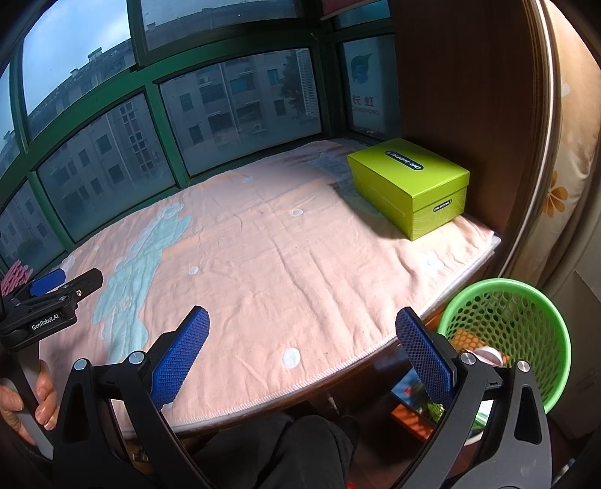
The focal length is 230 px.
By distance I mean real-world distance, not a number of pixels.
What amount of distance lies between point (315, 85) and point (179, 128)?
0.529 m

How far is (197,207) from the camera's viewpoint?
58.6 cm

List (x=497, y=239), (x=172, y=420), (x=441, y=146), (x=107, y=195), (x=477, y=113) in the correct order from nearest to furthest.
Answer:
1. (x=172, y=420)
2. (x=477, y=113)
3. (x=497, y=239)
4. (x=441, y=146)
5. (x=107, y=195)

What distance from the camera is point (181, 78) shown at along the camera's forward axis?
539mm

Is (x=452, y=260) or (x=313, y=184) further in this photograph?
(x=313, y=184)

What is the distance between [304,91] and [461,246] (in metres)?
0.770

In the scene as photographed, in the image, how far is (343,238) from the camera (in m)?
0.383

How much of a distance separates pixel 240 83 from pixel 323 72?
0.309m

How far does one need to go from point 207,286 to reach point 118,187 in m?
0.651

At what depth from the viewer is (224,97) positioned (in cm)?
64.8

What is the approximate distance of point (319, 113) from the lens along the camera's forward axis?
0.827 metres

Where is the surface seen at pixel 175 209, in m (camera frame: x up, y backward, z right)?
(0.101, -0.610, -0.379)

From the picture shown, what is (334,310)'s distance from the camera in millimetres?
279

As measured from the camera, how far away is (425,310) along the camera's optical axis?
252 mm

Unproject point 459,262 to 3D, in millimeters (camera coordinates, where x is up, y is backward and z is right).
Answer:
(-29, -289, 236)

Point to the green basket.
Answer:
(526, 297)

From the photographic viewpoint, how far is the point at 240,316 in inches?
11.67
